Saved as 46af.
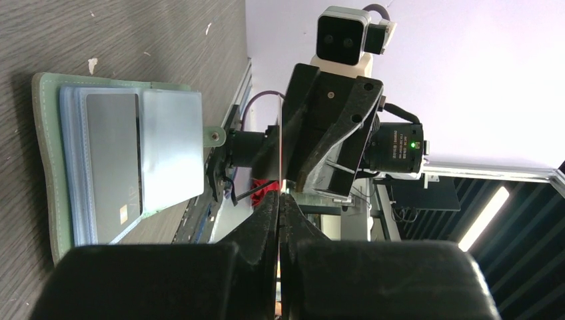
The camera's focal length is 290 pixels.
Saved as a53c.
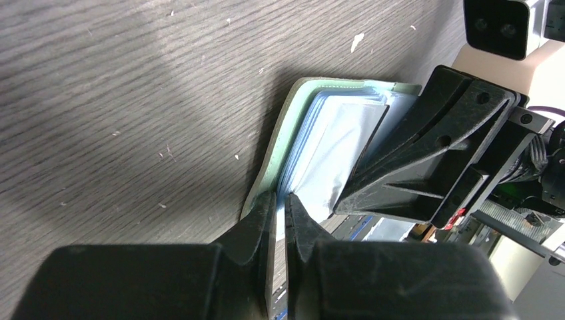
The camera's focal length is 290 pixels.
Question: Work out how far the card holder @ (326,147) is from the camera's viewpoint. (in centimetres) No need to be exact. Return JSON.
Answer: {"estimate_cm": 14}

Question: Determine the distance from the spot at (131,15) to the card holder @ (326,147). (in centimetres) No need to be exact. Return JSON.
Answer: {"estimate_cm": 10}

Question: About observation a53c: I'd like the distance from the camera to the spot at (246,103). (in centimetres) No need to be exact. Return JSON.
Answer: {"estimate_cm": 11}

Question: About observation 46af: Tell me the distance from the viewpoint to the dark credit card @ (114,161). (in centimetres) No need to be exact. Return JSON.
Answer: {"estimate_cm": 17}

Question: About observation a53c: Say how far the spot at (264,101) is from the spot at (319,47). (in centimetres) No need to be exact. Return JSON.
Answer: {"estimate_cm": 3}

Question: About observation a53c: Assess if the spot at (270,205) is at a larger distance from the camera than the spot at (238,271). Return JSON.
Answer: {"estimate": true}

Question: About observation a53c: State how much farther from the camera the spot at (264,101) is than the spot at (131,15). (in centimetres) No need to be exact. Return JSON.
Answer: {"estimate_cm": 5}

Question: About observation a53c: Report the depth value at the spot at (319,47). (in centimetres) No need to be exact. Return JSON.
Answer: {"estimate_cm": 12}

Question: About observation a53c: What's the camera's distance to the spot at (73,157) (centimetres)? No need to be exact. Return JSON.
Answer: {"estimate_cm": 7}

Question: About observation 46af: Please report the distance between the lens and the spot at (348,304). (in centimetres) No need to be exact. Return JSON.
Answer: {"estimate_cm": 3}

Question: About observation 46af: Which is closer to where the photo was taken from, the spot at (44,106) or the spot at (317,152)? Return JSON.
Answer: {"estimate": "spot at (44,106)"}

